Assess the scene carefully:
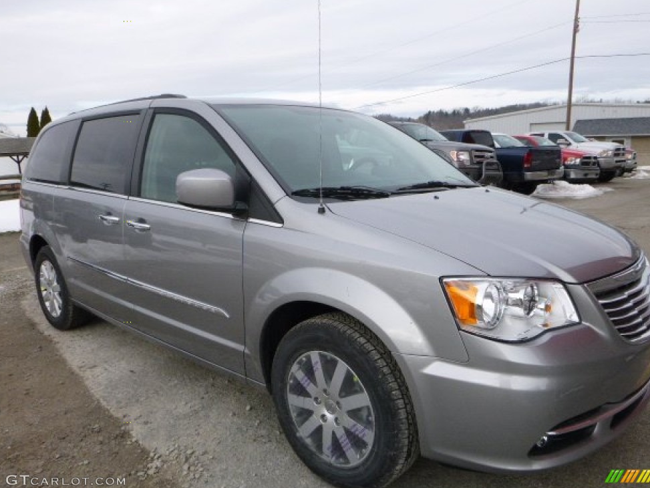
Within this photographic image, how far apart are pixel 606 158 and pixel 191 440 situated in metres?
17.3

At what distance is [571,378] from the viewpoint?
1853 mm

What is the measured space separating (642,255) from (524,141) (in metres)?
16.0

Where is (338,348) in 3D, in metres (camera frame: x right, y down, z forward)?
(0.05, 0.42, 2.16)

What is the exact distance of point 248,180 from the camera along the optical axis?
256cm

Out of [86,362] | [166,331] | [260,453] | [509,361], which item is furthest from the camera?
[86,362]

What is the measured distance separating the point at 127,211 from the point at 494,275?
224 centimetres

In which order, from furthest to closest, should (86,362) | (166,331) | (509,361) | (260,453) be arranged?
(86,362), (166,331), (260,453), (509,361)

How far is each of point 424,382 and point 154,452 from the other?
149 centimetres

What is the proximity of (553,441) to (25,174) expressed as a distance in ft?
15.5

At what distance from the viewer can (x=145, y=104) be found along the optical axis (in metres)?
3.43

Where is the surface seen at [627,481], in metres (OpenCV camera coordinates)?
(1.29, 1.01, 2.29)

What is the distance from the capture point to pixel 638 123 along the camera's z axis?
4891cm

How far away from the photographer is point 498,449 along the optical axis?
6.25 feet

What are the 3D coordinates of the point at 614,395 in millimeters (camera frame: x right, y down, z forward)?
(1080, 564, 2006)

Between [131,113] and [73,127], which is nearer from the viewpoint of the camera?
[131,113]

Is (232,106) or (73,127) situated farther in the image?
(73,127)

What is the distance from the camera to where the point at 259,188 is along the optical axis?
2545 millimetres

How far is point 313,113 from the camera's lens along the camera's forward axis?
3419 millimetres

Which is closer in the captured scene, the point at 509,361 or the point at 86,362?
the point at 509,361

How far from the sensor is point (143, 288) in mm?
3178

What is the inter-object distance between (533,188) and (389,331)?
42.3 ft

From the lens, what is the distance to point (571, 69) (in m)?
29.2
